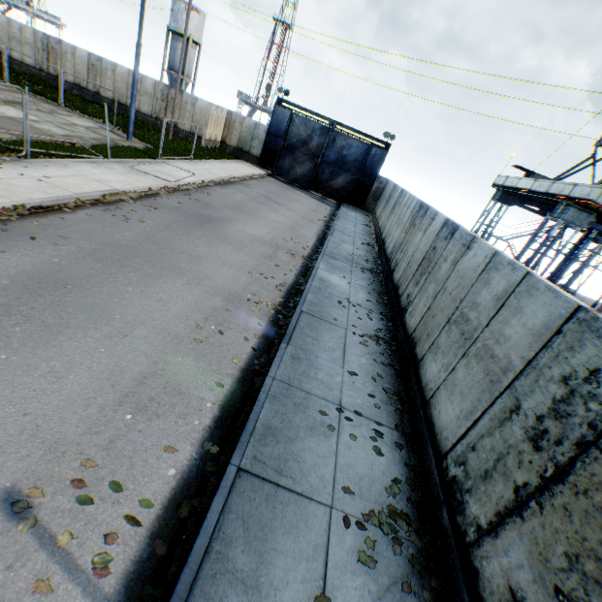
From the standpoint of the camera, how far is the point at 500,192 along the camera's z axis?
25.7 metres

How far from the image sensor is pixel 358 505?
428 cm

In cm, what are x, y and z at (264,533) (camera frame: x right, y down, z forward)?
(-42, 267, 359)

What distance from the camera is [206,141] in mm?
27414

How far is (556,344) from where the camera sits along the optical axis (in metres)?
3.63

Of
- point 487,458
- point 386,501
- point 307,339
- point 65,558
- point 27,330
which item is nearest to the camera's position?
point 65,558

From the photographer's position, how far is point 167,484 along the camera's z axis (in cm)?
384

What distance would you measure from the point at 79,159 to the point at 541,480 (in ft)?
54.7

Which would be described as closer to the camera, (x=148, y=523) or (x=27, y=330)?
(x=148, y=523)

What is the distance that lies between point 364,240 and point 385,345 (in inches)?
448

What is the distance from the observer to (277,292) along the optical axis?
930cm

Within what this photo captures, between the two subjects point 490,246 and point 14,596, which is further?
point 490,246

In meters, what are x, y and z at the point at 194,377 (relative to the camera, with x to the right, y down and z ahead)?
(-1.86, 1.33, 5.41)

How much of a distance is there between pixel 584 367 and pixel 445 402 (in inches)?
95.1

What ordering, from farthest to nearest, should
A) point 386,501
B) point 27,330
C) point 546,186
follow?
1. point 546,186
2. point 27,330
3. point 386,501

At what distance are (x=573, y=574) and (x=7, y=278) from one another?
8.82 meters

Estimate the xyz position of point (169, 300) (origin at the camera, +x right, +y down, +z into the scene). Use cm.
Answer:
(-300, -3, 704)

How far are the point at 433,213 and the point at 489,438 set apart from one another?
8166mm

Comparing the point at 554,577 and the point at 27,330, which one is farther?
the point at 27,330

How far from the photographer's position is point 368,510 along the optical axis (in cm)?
424

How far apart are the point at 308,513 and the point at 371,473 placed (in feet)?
4.27

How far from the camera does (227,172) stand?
71.5 feet

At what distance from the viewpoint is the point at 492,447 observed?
3940mm
